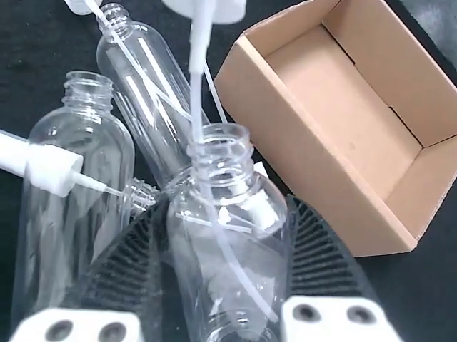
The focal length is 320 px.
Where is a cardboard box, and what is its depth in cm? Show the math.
Position in the image: (300, 136)
Edges: (274, 15), (436, 211)
Apparent span = √((436 - 274)² + (211 - 15)²) = 254 px
Real span ≈ 15.7 cm
Distance from the camera = focal length × real span / apparent span = 320 × 15.7 / 254 = 19.8 cm
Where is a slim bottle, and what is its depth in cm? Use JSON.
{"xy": [146, 85], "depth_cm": 17.9}
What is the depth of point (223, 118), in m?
0.222
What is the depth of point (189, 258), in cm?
11.1
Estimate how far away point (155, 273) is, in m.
0.097
